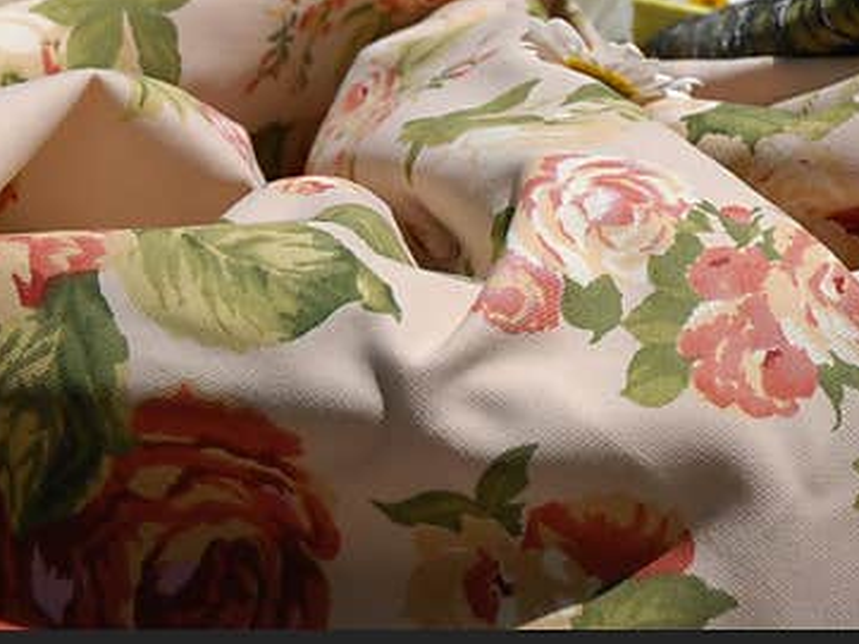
(1) From the camera, how far is the white daisy flower seen at 604,63? (in meters)
Solution: From where the picture was taken, the white daisy flower seen at 604,63 is about 0.615 m away.
(2) Please estimate the real-world length of the white daisy flower seen at 604,63, taking its longest visible dimension. (in meters)
Solution: Judging from the image, the white daisy flower seen at 604,63 is about 0.034 m long.
